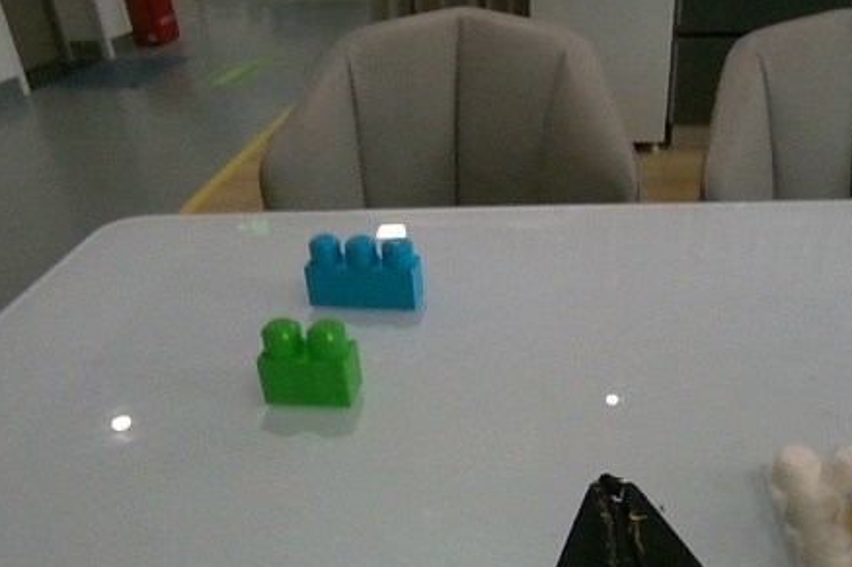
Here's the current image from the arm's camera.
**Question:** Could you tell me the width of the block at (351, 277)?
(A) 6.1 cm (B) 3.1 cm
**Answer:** (A)

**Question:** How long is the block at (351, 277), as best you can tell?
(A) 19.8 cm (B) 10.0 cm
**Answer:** (B)

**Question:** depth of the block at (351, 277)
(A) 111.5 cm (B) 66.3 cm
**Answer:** (B)

